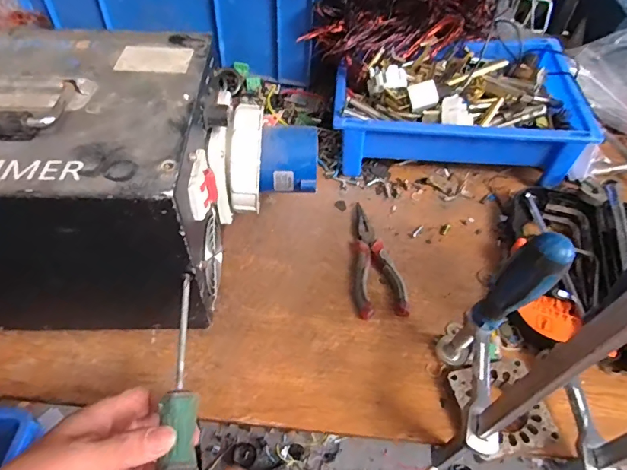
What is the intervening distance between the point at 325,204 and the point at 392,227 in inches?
3.45

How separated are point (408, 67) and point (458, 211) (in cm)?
21.1

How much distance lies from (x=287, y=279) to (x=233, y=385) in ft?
0.418

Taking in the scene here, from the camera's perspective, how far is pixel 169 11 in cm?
65.2

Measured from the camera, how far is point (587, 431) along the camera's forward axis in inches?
13.90

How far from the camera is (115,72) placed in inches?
13.92

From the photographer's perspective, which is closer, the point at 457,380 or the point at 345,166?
the point at 457,380

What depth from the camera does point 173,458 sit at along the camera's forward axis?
0.903 ft

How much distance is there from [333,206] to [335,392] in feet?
0.754

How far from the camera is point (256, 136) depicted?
0.392 m

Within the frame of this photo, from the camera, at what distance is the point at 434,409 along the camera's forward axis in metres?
0.388

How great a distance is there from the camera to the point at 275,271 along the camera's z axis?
48.1 cm

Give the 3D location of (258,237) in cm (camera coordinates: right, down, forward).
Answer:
(-6.5, 0.3, 50.7)

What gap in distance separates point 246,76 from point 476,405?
0.569 metres

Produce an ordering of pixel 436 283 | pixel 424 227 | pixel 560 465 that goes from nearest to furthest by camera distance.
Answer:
pixel 560 465
pixel 436 283
pixel 424 227

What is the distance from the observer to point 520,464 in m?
1.009

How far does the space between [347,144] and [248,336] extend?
0.261 meters

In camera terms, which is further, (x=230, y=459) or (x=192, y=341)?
(x=230, y=459)

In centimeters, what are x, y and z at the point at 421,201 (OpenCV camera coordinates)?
(13.9, -4.2, 55.4)

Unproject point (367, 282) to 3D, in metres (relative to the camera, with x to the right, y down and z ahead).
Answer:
(0.059, 0.051, 0.466)

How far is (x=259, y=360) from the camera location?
0.413 metres

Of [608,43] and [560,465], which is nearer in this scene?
[560,465]

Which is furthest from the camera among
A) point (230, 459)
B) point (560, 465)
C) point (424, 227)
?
point (230, 459)
